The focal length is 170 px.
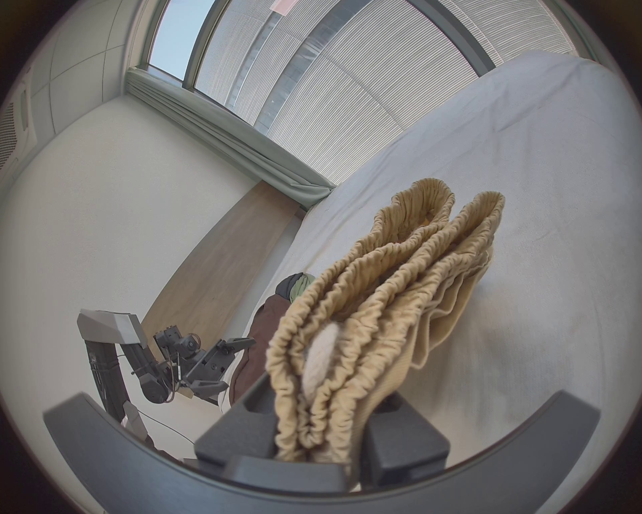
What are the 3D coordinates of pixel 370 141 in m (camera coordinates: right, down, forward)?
(0.329, -0.773, 1.011)

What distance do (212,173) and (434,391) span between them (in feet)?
5.188

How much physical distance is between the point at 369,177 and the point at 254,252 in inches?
31.70

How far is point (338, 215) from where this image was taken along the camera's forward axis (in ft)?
2.483

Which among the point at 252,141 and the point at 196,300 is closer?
the point at 196,300

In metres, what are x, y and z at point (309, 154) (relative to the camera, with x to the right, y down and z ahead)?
(-0.086, -0.764, 1.188)

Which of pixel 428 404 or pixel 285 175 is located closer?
pixel 428 404

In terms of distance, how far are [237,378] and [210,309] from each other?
48.5 cm

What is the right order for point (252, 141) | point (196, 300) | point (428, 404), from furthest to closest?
point (252, 141)
point (196, 300)
point (428, 404)

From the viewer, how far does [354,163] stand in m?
1.154

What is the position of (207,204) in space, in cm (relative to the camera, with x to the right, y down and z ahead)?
(-77.2, -35.6, 102.4)

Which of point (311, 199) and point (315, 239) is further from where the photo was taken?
point (311, 199)

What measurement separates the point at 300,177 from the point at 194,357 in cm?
126.3

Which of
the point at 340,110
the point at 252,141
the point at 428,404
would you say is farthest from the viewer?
the point at 252,141

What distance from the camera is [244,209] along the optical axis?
3.770 ft

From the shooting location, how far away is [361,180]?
2.719 feet

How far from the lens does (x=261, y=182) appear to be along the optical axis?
132.2cm

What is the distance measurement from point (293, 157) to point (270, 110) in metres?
0.390

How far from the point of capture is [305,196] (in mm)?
1278

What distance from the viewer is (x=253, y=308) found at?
94.8 centimetres

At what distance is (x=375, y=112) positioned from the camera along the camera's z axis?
33.91 inches

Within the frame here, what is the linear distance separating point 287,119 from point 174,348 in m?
1.383

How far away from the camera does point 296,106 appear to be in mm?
942
